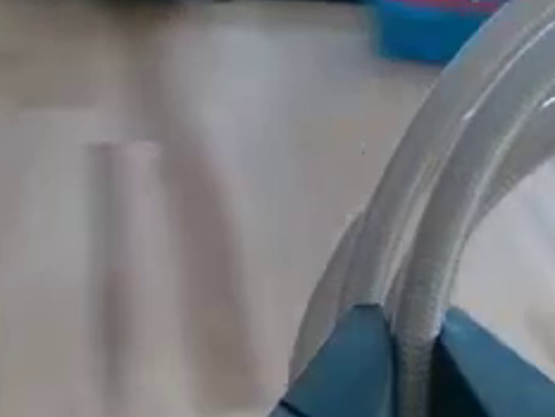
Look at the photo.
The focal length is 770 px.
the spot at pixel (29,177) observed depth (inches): 20.8
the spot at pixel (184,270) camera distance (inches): 19.1
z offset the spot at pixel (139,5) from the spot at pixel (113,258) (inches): 8.9
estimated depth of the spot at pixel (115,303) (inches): 18.1
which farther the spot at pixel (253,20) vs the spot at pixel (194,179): spot at pixel (253,20)
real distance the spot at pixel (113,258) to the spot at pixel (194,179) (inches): 3.7
